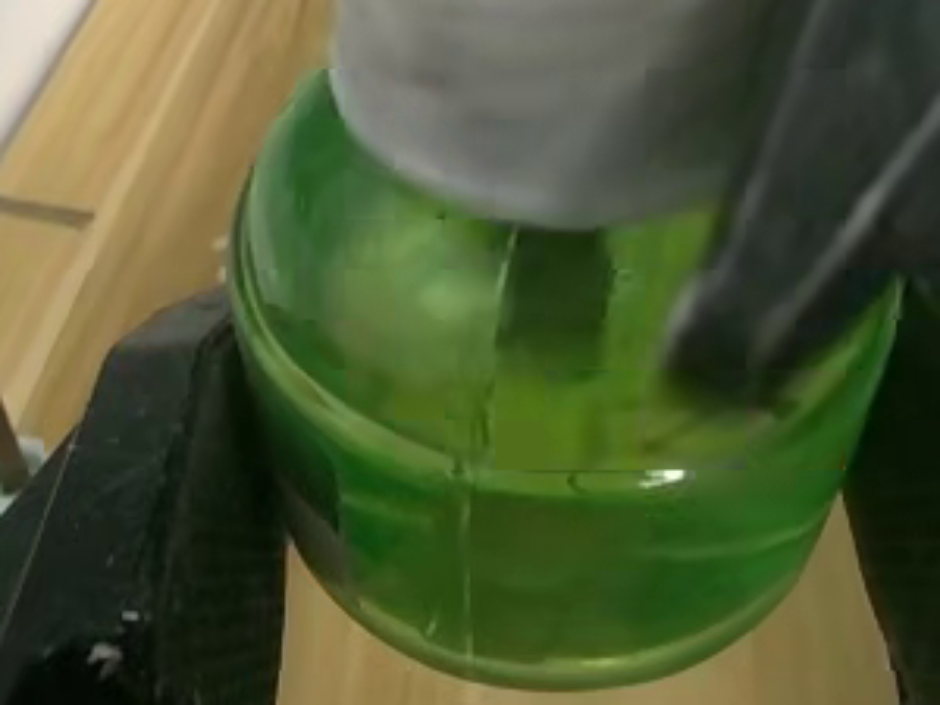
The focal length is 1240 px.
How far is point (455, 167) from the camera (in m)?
0.061
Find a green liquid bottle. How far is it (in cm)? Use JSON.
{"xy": [546, 462], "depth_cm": 6.7}
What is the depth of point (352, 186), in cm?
6.9
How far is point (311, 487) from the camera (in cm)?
7.6
